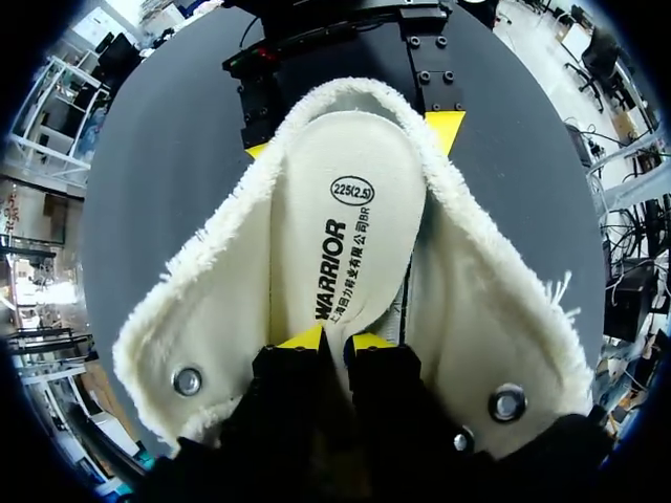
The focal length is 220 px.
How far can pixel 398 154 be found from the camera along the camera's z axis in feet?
0.260

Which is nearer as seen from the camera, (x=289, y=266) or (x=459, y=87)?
(x=289, y=266)

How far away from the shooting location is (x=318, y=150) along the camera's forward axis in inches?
3.40

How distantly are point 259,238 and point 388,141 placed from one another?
0.215ft

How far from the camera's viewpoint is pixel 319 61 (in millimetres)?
133

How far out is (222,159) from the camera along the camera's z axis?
0.138 m

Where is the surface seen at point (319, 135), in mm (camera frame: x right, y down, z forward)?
(-8, -47, 86)

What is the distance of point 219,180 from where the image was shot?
0.449 ft

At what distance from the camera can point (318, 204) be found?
8.9 centimetres

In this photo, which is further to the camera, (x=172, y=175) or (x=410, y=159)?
(x=172, y=175)

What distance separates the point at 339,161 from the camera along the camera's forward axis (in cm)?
8.4

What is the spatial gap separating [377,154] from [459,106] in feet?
0.163

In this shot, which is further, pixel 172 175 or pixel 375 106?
pixel 172 175

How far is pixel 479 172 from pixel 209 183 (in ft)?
0.604

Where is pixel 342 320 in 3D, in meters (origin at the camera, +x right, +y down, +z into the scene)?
(0.002, 0.033, 0.097)

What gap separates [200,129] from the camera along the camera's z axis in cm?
14.5

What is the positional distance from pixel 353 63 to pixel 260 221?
0.145 meters

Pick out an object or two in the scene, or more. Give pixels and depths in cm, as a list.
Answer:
- cream insole [351,210]: 8.6 cm
